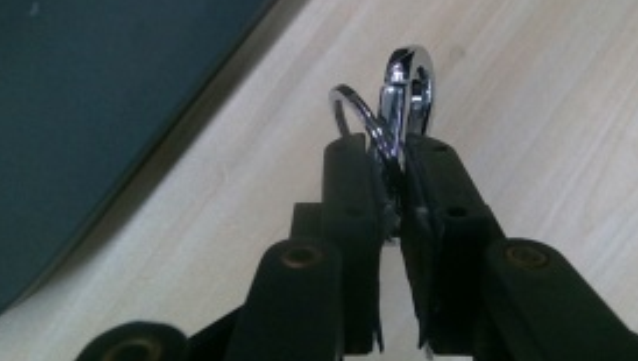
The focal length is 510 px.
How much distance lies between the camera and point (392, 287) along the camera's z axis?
0.606 ft

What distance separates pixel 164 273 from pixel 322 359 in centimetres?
13.1

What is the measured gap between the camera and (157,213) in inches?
6.81

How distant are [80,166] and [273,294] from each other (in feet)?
0.41

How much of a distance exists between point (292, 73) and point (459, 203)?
0.10 m

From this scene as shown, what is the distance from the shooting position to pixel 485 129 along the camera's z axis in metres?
0.18

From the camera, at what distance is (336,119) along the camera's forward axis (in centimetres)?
17.4

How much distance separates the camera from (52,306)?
0.17 meters

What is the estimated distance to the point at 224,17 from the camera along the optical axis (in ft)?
0.55

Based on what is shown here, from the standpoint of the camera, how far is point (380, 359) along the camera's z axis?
0.19 metres

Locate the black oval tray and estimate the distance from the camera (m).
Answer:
[19,75], 0.162 m

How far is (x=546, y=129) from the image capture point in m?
0.18

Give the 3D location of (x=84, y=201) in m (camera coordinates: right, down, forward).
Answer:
(-0.076, 0.007, 0.168)

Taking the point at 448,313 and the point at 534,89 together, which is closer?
the point at 448,313

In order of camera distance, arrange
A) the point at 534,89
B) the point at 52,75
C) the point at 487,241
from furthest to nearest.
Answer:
the point at 534,89
the point at 52,75
the point at 487,241

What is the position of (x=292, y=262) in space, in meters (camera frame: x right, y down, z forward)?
(-0.004, 0.011, 0.073)

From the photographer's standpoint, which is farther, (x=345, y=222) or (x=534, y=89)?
(x=534, y=89)

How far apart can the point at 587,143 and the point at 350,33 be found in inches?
3.90
